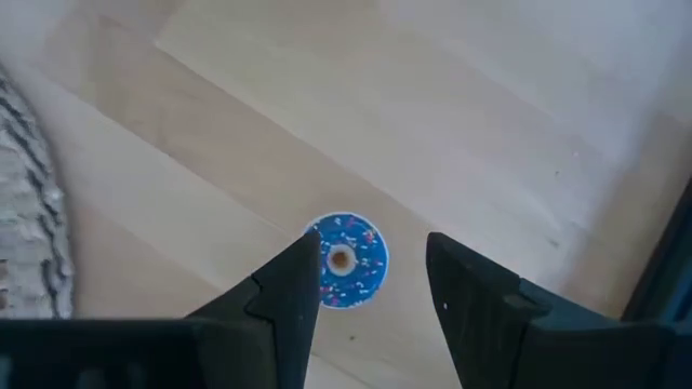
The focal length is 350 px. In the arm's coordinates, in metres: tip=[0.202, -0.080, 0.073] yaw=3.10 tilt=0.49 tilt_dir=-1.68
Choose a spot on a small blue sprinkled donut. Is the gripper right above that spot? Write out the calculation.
Small blue sprinkled donut: at (346, 259)
Going straight down, the gripper lands at: (361, 246)
Gap right in the image ≈ -0.008 m
Gap up in the image ≈ -0.007 m
Image right, in the arm's axes = (cos(yaw), sin(yaw)) = (cos(3.10), sin(3.10)) = (-0.999, 0.042)
Image up, in the arm's axes = (-sin(yaw), cos(yaw)) = (-0.042, -0.999)
Move = gap right * image right + gap up * image up = -0.008 * (-0.999, 0.042) + (-0.007) * (-0.042, -0.999) = (0.008, 0.007) m
New position = tip + move = (0.202, -0.080) + (0.008, 0.007) = (0.210, -0.073) m
Length of the move = sqrt(0.008^2 + 0.007^2) = 0.011 m
Lined up (within 0.02 m)? 0.011 < 0.02, so yes
